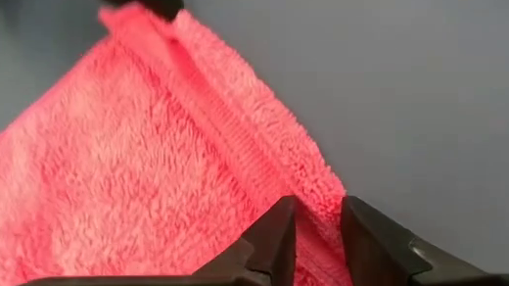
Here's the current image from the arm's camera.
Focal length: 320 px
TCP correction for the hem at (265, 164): left 1.9 centimeters and up 1.1 centimeters
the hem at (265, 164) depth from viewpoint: 12.2 centimeters
